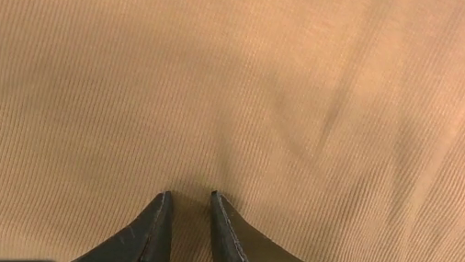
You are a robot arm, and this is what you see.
what's the side-to-side gap from the fingers to the tan cloth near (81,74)
a. right by 4.1 cm b. left by 4.1 cm
b.
How far should the end effector advance along its axis to be level with the tan cloth?
a. 3.0 cm b. 4.9 cm
a.
